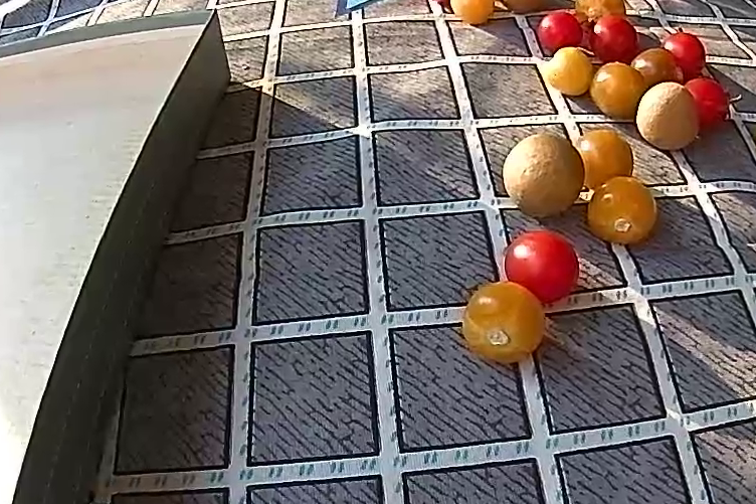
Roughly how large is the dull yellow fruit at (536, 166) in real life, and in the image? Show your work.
Physical size ≈ 2.5 cm
Endpoints: (518, 144), (570, 205)
Size in pixels = √((570 - 518)² + (205 - 144)²) = 80 px
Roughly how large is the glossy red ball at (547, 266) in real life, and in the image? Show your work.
Physical size ≈ 2.1 cm
Endpoints: (511, 243), (575, 284)
Size in pixels = √((575 - 511)² + (284 - 243)²) = 76 px
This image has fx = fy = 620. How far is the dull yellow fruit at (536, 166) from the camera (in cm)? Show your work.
Depth = focal length × physical size / size in pixels = 620 × 2.5 / 80 = 19.4 cm
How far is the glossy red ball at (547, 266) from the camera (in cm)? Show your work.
Depth = focal length × physical size / size in pixels = 620 × 2.1 / 76 = 17.1 cm
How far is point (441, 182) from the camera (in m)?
0.208
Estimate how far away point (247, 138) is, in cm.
22.7
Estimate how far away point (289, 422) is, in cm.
16.2
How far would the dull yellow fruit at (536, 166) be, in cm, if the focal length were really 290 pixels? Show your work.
Depth = focal length × physical size / size in pixels = 290 × 2.5 / 80 = 9.1 cm
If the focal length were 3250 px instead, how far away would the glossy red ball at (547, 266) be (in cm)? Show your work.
Depth = focal length × physical size / size in pixels = 3250 × 2.1 / 76 = 89.8 cm
